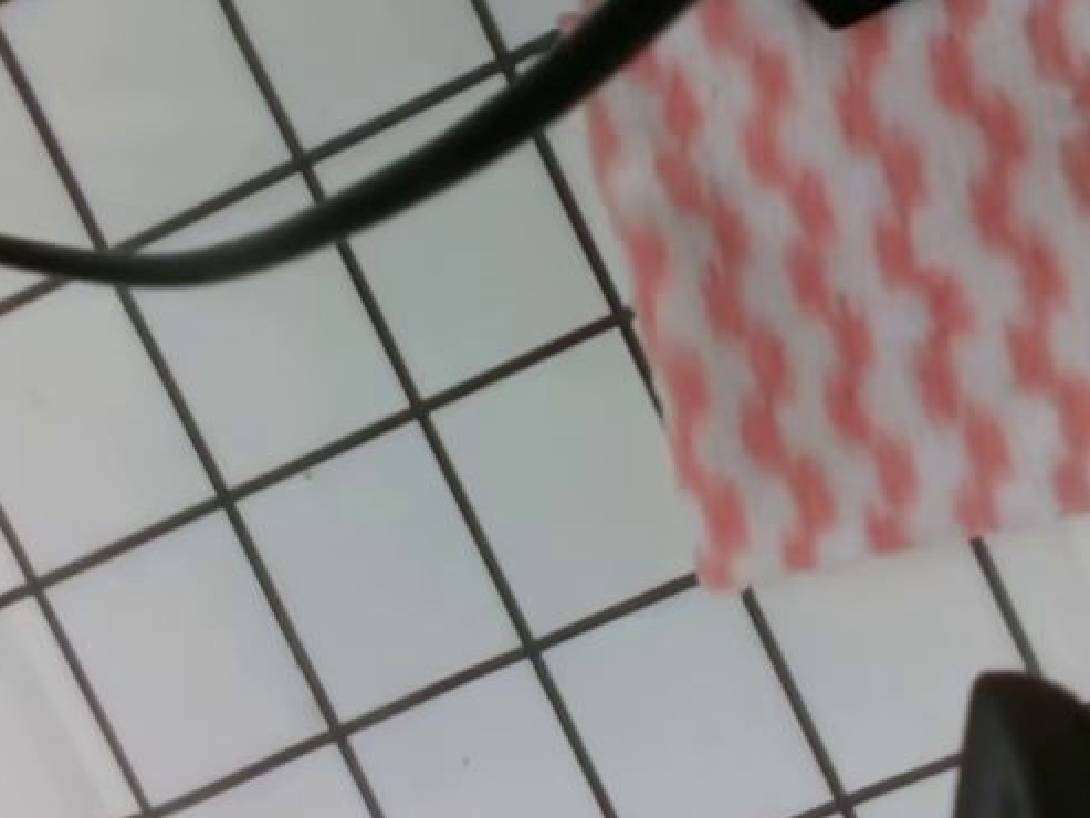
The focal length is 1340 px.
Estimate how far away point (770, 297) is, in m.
0.235
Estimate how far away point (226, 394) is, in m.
0.248
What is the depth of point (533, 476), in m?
0.247
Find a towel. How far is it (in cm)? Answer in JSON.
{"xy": [927, 250], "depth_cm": 23.1}
